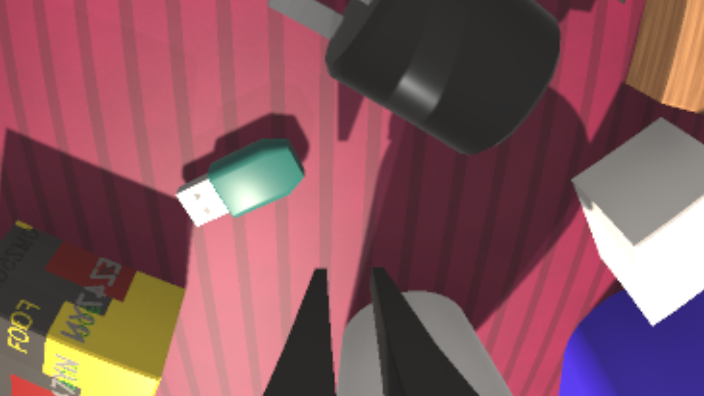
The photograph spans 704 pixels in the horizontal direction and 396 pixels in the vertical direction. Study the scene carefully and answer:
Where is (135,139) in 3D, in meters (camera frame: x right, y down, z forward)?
(-0.061, -0.017, 0.126)

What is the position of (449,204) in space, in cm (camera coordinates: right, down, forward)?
(3.0, 0.2, 14.6)

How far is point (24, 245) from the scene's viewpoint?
0.420ft

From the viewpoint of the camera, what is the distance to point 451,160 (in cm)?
13.9

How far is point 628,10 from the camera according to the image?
0.395 ft

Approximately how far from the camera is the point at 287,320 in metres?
0.164

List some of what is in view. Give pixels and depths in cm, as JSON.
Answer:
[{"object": "plug", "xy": [243, 181], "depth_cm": 12.6}, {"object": "block", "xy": [664, 216], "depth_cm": 11.2}, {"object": "box", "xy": [64, 348], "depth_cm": 11.1}]

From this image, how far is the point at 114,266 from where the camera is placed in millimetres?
144

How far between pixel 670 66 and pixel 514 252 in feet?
0.261

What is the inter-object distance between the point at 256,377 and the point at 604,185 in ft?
0.469

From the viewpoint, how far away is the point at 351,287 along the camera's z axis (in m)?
0.159

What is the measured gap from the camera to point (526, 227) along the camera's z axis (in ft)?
0.505

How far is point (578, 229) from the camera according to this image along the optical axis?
0.514 ft
